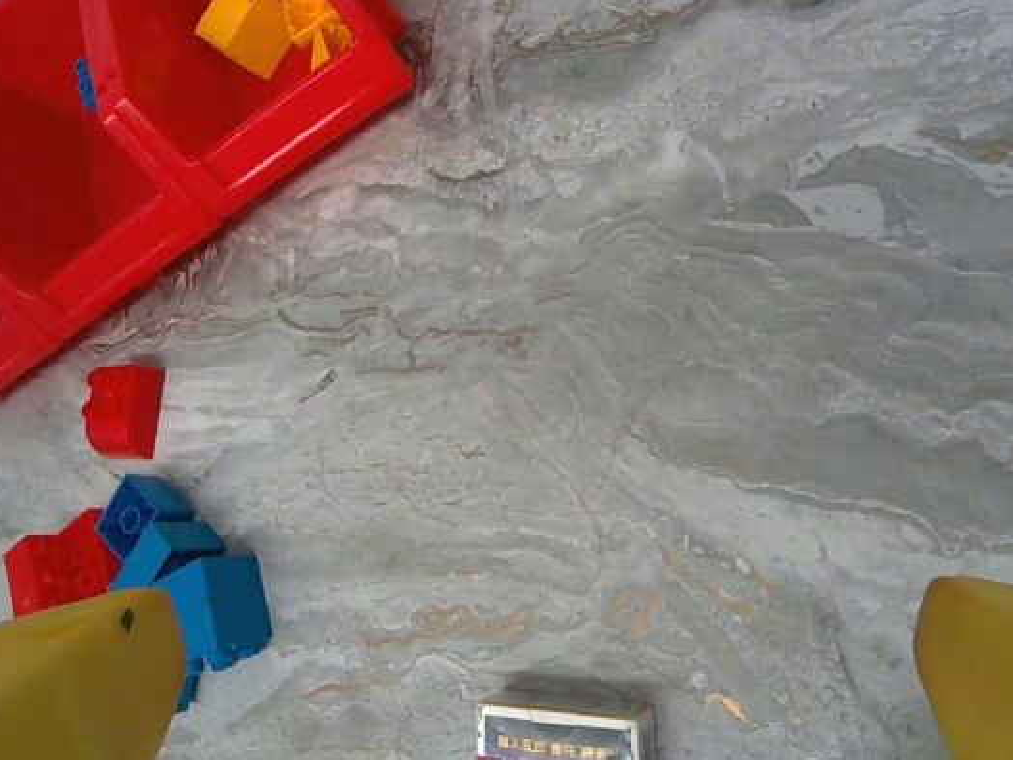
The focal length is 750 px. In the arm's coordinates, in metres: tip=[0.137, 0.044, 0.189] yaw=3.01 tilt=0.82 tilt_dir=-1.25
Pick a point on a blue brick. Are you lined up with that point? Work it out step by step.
Blue brick: at (144, 499)
Spot straight below the gripper: (781, 571)
Error right in the picture ≈ -0.285 m
Error up in the picture ≈ 0.034 m
Picture right, in the arm's axes = (cos(yaw), sin(yaw)) = (cos(3.01), sin(3.01)) = (-0.991, 0.131)
Picture up, in the arm's axes = (-sin(yaw), cos(yaw)) = (-0.131, -0.991)
Move = error right * picture right + error up * picture up = -0.285 * (-0.991, 0.131) + 0.034 * (-0.131, -0.991) = (0.278, -0.071) m
Target = tip + move = (0.137, 0.044) + (0.278, -0.071) = (0.415, -0.027) m
Distance to move = sqrt(0.278^2 + (-0.071)^2) = 0.287 m
Lined up (within 0.02 m)? 0.287 >= 0.02, so no
